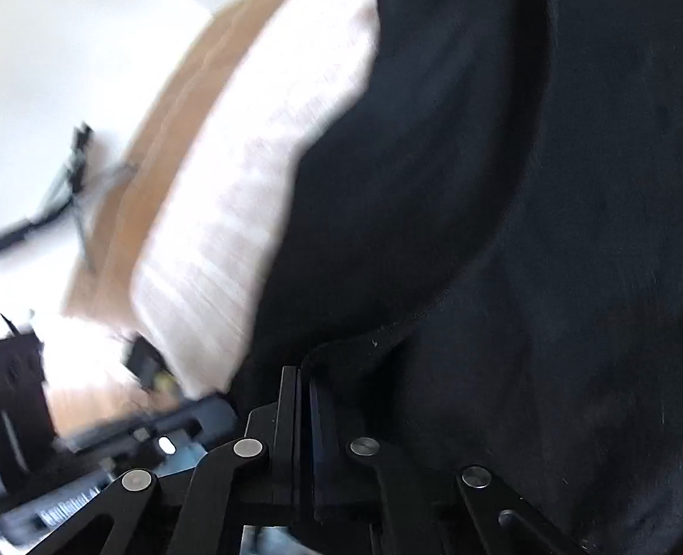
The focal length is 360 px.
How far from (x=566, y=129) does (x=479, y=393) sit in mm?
108

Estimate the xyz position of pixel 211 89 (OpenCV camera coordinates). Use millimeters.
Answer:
(-506, -770, 1237)

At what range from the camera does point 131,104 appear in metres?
1.826

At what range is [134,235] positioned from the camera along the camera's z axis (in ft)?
4.049

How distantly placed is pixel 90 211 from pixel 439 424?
90.54 inches

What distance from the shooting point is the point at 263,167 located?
0.868 feet

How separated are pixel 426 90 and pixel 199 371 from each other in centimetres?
22.5

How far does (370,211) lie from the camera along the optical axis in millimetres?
154

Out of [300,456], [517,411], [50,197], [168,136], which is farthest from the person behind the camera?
[50,197]

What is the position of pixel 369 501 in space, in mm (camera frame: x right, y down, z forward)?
(7, 47, 64)

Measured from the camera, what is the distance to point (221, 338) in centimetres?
22.2

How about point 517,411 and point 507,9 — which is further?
point 507,9

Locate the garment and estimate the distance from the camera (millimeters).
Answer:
(571, 187), 108 millimeters

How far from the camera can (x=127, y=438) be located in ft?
0.401

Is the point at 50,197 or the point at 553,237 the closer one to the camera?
the point at 553,237

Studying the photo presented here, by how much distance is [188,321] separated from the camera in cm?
25.6

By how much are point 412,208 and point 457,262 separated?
0.033 metres

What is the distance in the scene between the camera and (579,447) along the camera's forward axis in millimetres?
84
